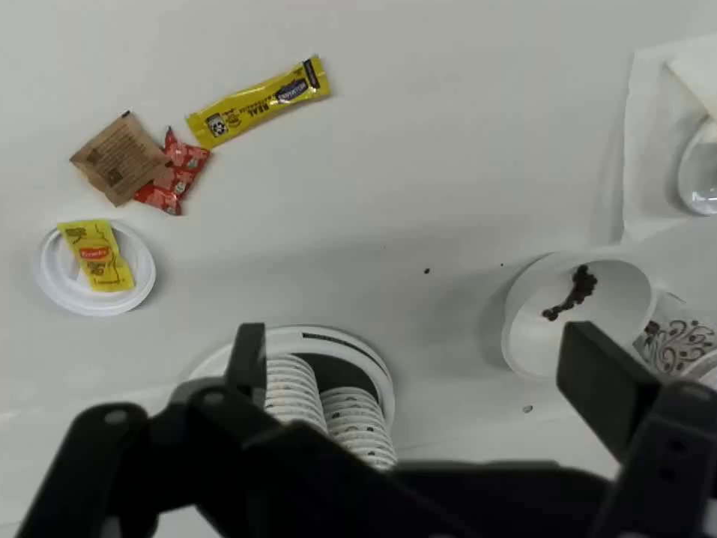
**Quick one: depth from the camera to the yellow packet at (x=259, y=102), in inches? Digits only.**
15.9

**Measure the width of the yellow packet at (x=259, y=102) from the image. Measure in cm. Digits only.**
2.7

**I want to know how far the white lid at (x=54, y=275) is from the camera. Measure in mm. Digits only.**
459

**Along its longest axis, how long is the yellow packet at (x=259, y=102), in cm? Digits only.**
11.0

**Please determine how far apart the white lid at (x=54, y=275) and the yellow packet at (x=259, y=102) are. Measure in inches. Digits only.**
8.9

